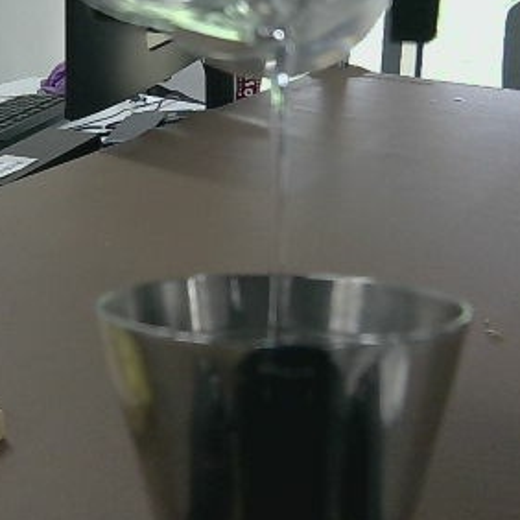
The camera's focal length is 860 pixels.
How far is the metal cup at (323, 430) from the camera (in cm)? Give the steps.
Actual size ~ 3.7 cm
Endpoints: (131, 430), (436, 430)
Size in the image = 436 - 131 = 305 px
Depth = focal length * actual size / size in the image = 860 * 3.7 / 305 = 10.4 cm
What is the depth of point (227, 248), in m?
0.698
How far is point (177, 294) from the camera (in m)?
0.124
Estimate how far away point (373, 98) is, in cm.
120.7
